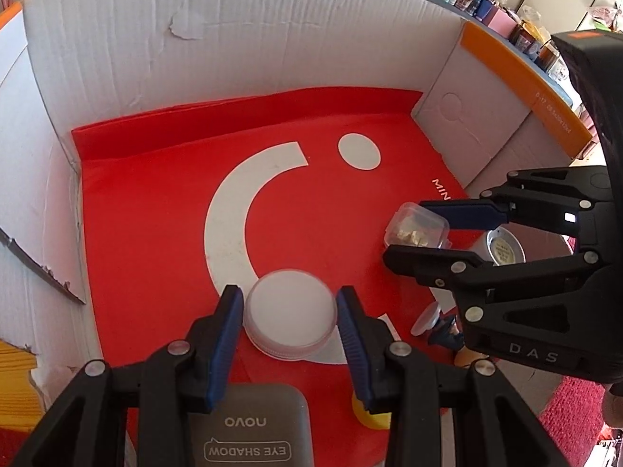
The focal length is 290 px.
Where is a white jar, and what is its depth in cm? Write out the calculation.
Pixel: (288, 313)
Edge pixels: (293, 361), (297, 269)
Size in pixels = √((297 − 293)² + (361 − 269)²) = 92 px
Real size ≈ 4.1 cm
Distance from the camera = focal length × real size / size in pixels = 290 × 4.1 / 92 = 12.9 cm
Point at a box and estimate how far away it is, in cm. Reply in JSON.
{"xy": [240, 32], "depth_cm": 12.8}
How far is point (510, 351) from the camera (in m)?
0.075
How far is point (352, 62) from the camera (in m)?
0.172
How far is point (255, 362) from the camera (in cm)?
11.6
